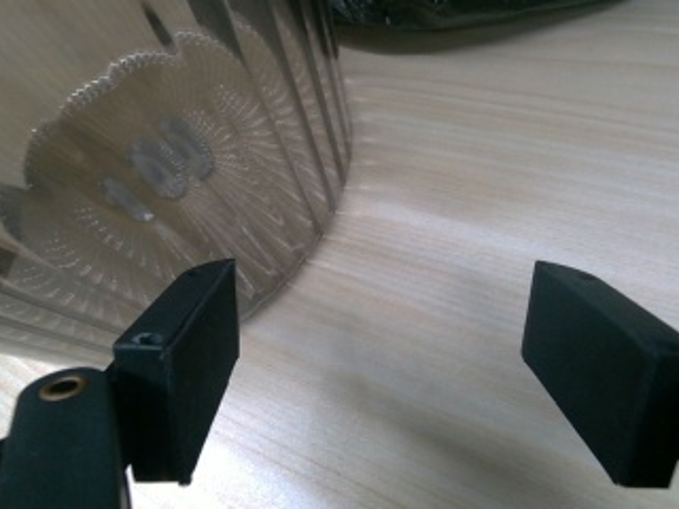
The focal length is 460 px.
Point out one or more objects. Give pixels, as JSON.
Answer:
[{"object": "ribbed wall", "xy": [151, 191]}]

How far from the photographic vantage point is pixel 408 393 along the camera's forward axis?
0.454ft

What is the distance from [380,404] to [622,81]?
5.68 inches

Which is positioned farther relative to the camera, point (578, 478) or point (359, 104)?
point (359, 104)

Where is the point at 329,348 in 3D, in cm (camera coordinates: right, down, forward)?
(-0.3, 3.1, 15.0)

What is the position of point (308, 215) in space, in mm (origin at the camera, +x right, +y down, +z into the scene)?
(-11, -14, 159)

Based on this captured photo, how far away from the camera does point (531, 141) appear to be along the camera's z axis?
0.544 feet

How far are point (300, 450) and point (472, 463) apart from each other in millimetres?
50

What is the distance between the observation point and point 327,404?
5.61 inches

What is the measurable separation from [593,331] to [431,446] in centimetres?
7.0

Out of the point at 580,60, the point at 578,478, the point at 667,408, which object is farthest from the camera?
the point at 580,60

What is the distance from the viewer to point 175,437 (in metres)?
0.068

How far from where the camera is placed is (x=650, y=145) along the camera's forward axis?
0.155m

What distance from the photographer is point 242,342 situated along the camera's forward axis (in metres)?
0.158

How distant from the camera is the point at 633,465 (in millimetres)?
69

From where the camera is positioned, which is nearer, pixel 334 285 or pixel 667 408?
pixel 667 408

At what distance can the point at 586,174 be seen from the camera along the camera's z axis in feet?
0.511

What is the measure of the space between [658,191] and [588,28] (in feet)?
0.252
